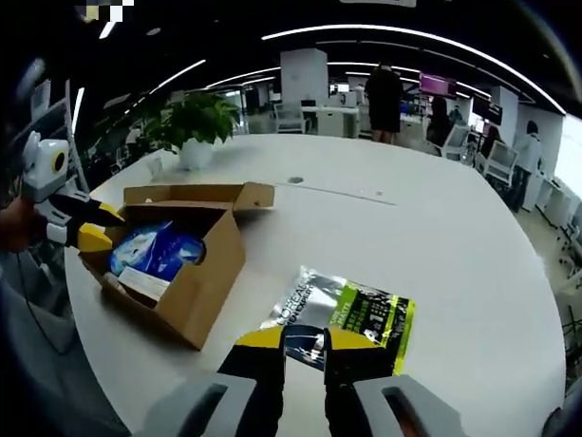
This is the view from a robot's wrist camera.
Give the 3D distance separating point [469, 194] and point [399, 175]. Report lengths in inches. 10
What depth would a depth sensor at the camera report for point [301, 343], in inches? 7
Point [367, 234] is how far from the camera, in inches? 13
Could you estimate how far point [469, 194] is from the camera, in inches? 17
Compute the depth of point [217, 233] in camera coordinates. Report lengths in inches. 9
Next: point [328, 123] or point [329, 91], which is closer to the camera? point [328, 123]
